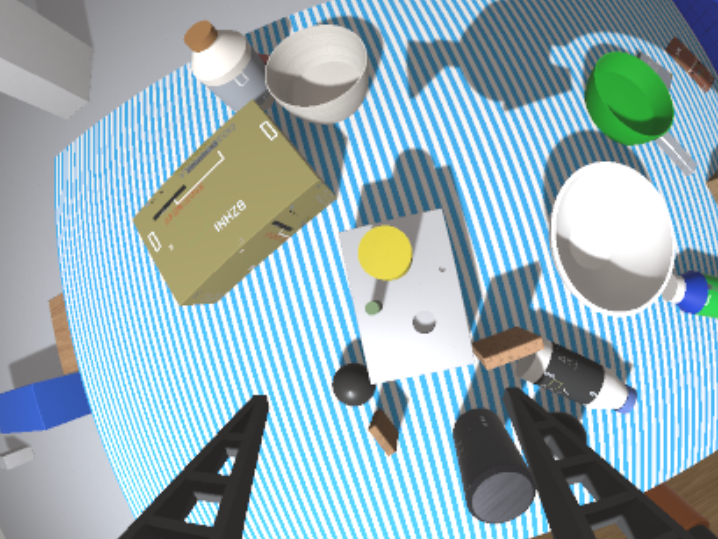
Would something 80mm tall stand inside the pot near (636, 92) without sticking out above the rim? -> No
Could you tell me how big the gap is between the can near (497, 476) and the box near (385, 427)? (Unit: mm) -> 56
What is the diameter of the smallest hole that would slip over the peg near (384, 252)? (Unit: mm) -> 38
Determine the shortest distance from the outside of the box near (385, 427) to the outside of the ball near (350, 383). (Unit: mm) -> 17
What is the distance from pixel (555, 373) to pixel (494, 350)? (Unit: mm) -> 73
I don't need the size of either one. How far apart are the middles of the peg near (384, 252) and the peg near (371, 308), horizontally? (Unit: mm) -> 41
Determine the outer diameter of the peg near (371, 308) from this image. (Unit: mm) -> 10
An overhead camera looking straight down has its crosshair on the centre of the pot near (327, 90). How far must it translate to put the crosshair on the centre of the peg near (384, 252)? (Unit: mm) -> 208
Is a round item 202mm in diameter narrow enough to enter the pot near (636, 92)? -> No
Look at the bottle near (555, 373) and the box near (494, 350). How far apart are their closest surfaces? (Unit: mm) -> 9
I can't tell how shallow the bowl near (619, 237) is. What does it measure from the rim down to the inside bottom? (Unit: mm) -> 61
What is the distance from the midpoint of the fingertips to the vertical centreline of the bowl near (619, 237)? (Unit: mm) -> 211
